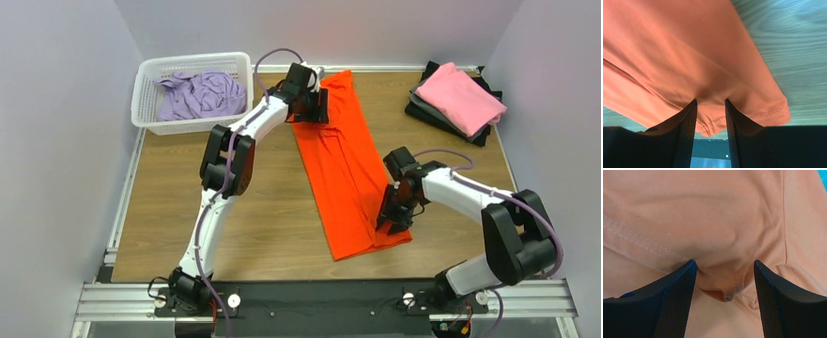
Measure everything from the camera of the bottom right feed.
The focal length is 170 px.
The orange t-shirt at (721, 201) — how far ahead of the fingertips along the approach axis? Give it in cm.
Something like 3.8cm.
